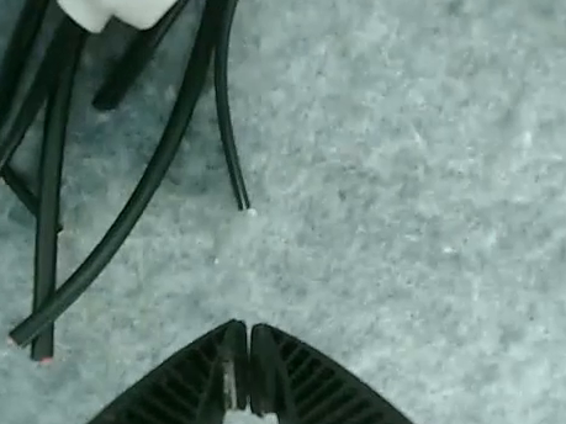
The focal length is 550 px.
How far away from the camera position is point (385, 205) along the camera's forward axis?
0.513ft

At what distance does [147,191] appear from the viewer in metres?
0.152

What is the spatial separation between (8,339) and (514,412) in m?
0.158

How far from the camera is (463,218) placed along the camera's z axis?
15.7 cm

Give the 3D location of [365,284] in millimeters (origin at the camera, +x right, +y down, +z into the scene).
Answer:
(24, 21, 162)

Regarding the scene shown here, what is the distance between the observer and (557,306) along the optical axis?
16.4 centimetres

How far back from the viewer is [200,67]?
146mm

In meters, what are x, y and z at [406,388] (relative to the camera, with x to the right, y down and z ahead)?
(0.038, 0.055, 0.171)

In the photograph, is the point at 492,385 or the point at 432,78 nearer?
the point at 432,78

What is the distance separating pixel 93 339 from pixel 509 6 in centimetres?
14.9

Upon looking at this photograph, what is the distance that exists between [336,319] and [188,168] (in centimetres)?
6.2

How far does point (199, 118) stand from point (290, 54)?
0.030 m

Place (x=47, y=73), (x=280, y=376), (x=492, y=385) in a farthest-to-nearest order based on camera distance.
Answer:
(x=492, y=385) > (x=47, y=73) > (x=280, y=376)

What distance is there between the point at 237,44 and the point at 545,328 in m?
0.122

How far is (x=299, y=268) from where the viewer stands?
16.1cm

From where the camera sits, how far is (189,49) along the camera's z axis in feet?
0.478

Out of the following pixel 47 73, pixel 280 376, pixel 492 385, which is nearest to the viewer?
pixel 280 376

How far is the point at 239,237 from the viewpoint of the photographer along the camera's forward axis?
159 millimetres

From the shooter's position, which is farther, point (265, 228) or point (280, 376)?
point (265, 228)

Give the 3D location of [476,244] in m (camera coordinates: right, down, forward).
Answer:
(0.056, 0.009, 0.159)

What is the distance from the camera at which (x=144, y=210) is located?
0.515 ft

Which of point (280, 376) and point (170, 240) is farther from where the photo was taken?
point (170, 240)

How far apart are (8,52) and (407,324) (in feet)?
0.433
